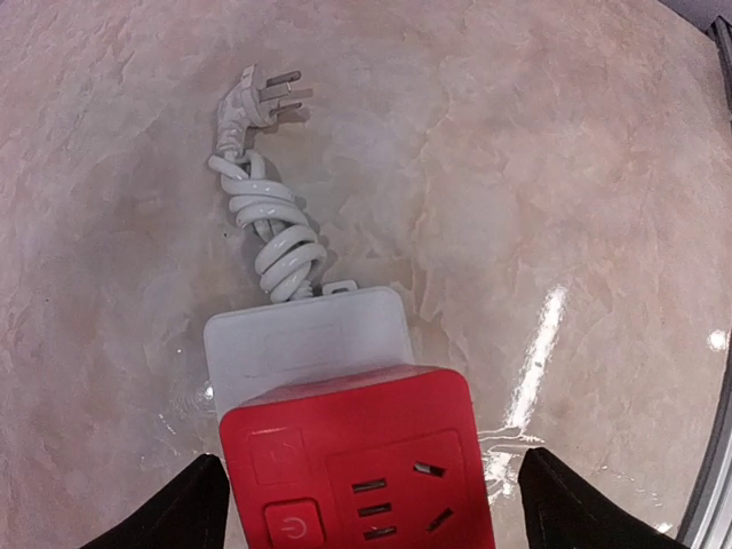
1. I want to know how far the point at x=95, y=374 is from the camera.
~0.166m
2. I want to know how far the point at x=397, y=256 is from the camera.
~0.187m
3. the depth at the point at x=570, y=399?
~0.177m
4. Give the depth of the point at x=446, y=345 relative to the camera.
~0.180m
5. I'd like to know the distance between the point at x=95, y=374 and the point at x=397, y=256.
~0.161m
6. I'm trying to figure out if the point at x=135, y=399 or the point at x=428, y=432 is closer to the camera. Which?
the point at x=428, y=432
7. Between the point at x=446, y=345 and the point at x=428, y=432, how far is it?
~0.097m
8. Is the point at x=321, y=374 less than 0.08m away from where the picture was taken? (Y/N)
N
